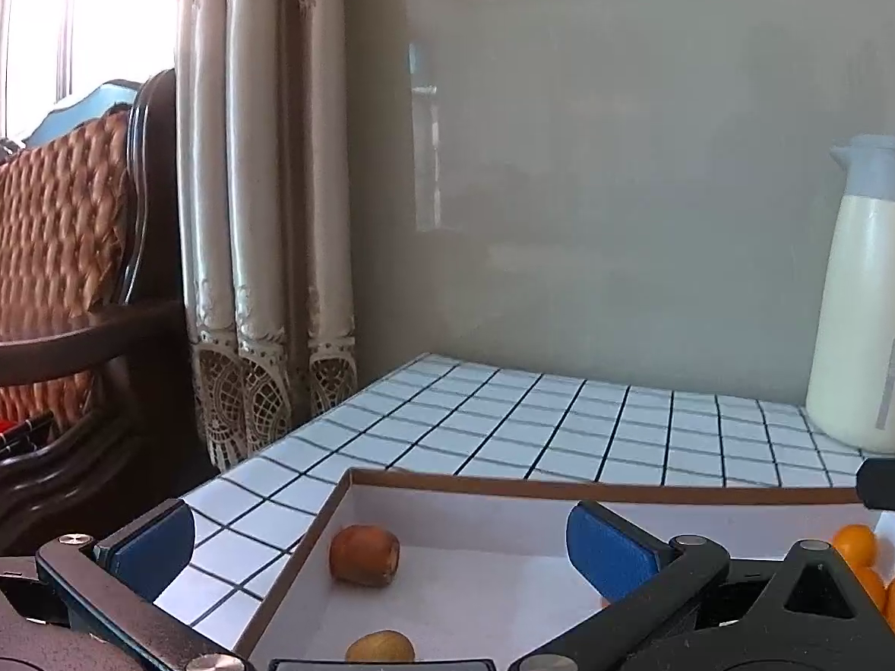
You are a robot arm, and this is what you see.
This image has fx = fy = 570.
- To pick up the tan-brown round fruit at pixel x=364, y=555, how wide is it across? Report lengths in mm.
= 33
